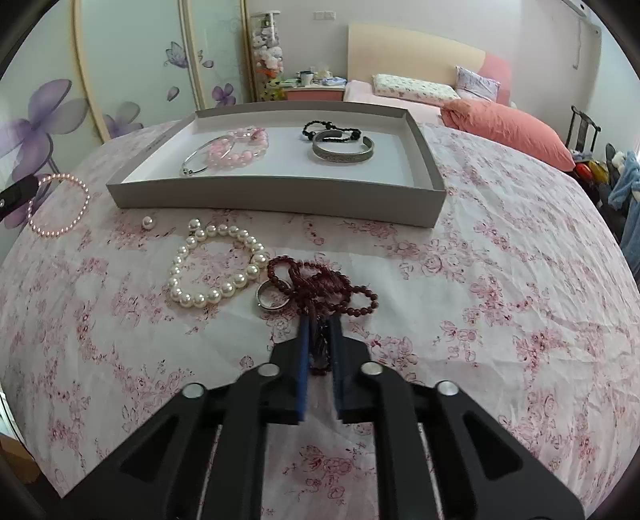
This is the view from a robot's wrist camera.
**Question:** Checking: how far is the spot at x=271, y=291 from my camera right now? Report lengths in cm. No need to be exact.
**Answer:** about 14 cm

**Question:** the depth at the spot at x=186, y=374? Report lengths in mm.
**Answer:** about 110 mm

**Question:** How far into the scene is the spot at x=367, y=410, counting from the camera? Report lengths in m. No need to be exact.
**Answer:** about 0.06 m

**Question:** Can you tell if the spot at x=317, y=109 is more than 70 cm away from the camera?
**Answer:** no

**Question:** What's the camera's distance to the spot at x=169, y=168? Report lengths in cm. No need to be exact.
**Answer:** about 25 cm

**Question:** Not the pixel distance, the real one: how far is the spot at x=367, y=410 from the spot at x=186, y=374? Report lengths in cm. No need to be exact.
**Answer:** about 10 cm

